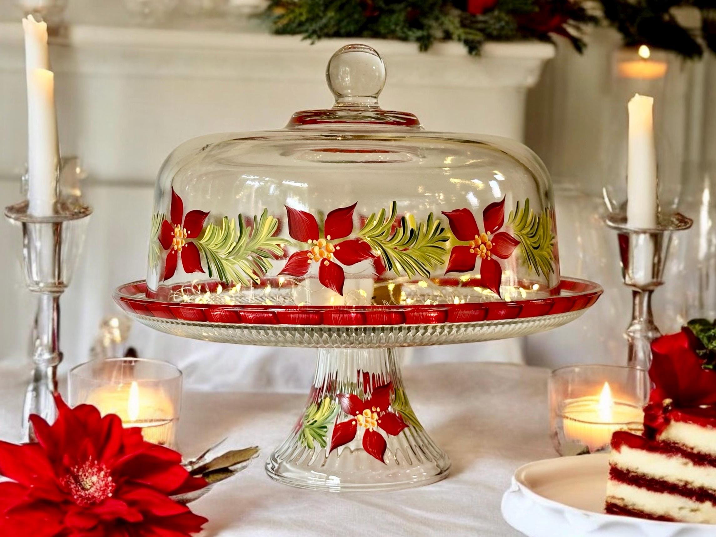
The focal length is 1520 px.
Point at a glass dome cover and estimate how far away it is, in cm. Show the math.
Position in the image: (352, 210)
Endpoints: (154, 210), (553, 210)
Size in pixels = 553 − 154 = 399 px
Physical size ≈ 25.5 cm
Distance from the camera = focal length × physical size / size in pixels = 1520 × 25.5 / 399 = 97.1 cm
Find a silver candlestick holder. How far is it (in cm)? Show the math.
Position in the image: (48, 284)
Endpoints: (31, 439), (58, 200)
Size in pixels = √((58 − 31)² + (439 − 200)²) = 241 px
Physical size ≈ 17.6 cm
Distance from the camera = focal length × physical size / size in pixels = 1520 × 17.6 / 241 = 111.0 cm
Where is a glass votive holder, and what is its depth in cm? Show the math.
Position in the image: (132, 394)
Endpoints: (70, 371), (178, 411)
Size in pixels = √((178 − 70)² + (411 − 371)²) = 115 px
Physical size ≈ 8.0 cm
Distance from the camera = focal length × physical size / size in pixels = 1520 × 8.0 / 115 = 105.7 cm
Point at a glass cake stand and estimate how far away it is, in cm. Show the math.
Position in the image: (354, 366)
Endpoints: (117, 301), (583, 312)
Size in pixels = √((583 − 117)² + (312 − 301)²) = 466 px
Physical size ≈ 30.3 cm
Distance from the camera = focal length × physical size / size in pixels = 1520 × 30.3 / 466 = 98.8 cm
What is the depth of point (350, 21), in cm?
149.2
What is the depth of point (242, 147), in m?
1.00
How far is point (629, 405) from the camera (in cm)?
109.1
